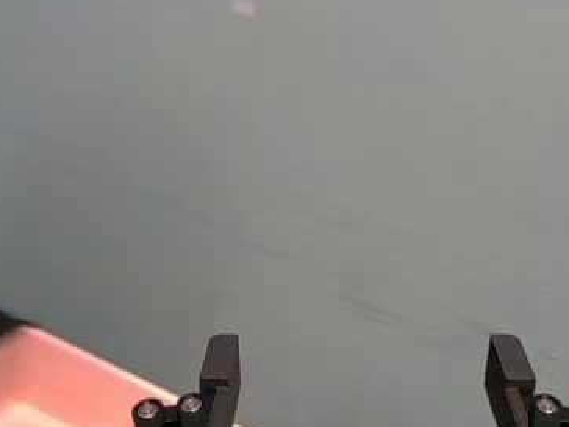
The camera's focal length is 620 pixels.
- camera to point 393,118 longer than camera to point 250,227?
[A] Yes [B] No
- B
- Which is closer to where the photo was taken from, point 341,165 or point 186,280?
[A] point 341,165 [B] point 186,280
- A
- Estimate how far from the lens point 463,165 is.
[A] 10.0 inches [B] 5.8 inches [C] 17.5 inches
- C
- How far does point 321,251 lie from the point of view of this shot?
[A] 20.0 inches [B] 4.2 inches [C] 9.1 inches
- A
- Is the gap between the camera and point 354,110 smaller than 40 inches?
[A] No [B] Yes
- B
